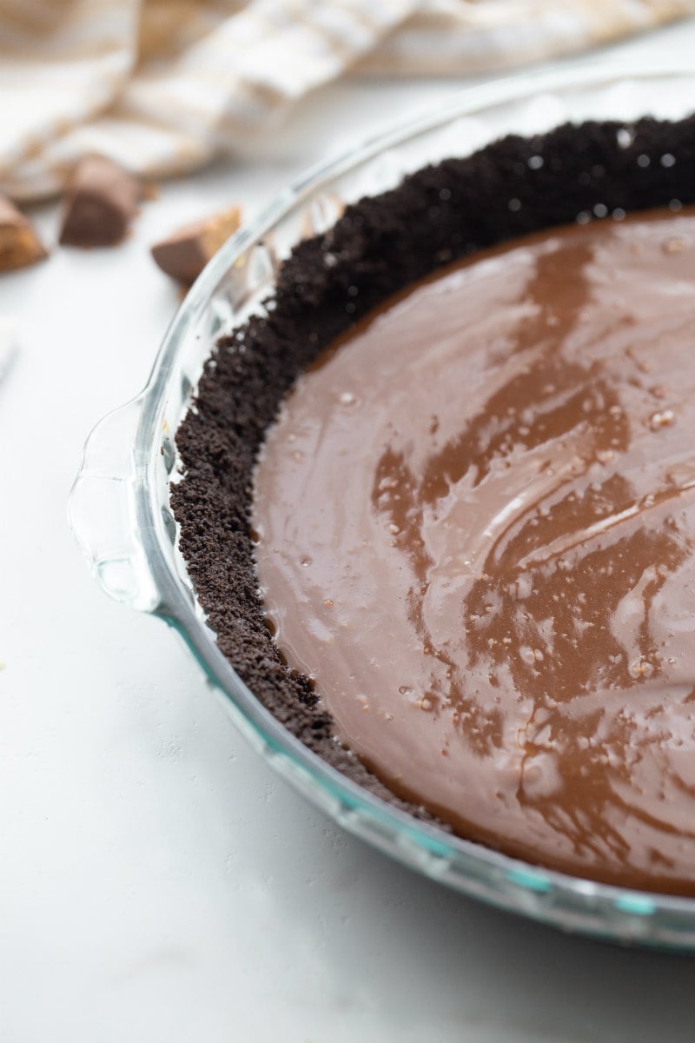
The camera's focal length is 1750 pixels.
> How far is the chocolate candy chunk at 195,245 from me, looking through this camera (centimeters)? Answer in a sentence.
In camera coordinates, the chocolate candy chunk at 195,245 has a depth of 44.8 cm.
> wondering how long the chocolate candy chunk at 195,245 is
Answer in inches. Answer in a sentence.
The object referred to as the chocolate candy chunk at 195,245 is roughly 1.0 in long.
